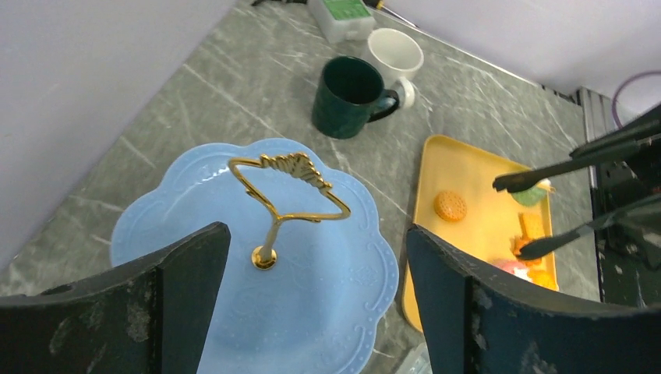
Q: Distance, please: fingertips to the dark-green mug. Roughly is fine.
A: 0.39 m
